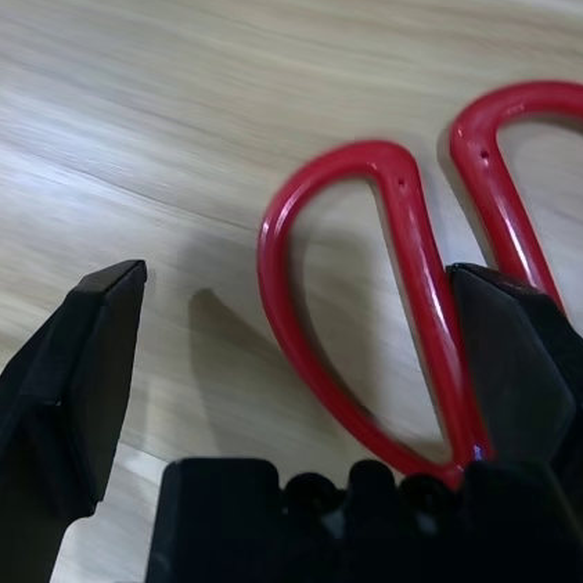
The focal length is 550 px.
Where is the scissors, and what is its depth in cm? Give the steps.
Position in the image: (381, 161)
Edge pixels: (281, 346), (452, 300)
Apparent size = √((452 - 281)² + (346 - 300)²) = 177 px
True size ≈ 4.1 cm
Depth = focal length · true size / apparent size = 550 · 4.1 / 177 = 12.7 cm
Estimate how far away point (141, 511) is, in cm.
13.9
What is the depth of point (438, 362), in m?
0.12
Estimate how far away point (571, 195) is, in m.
0.13
